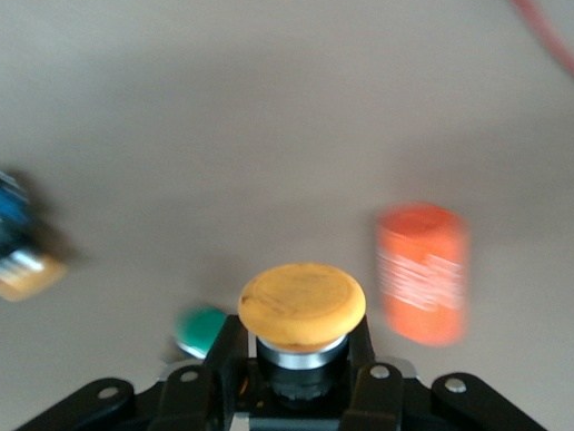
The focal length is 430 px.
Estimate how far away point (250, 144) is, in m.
0.28
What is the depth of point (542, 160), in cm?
28.1
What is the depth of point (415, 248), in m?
0.26
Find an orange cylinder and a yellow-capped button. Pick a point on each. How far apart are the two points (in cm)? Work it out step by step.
Orange cylinder: pixel (423, 237), depth ≈ 25.6 cm
Yellow-capped button: pixel (299, 306), depth ≈ 12.7 cm
Gap across the image ≈ 6.6 cm
Depth gap = 25.6 − 12.7 = 12.9 cm
Straight-line distance = √(gap across the image² + depth gap²) = √(6.6² + 12.9²) = 14.5 cm
